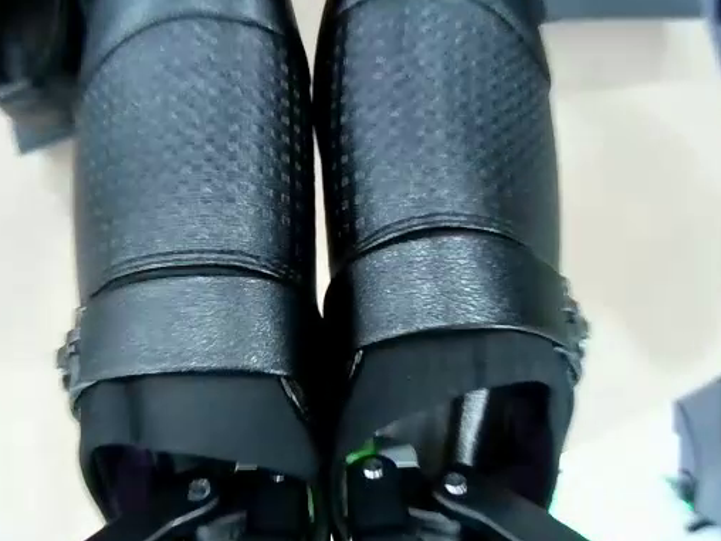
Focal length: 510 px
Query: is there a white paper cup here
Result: No
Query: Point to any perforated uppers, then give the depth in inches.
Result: <205, 162>, 5 in
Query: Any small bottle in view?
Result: No
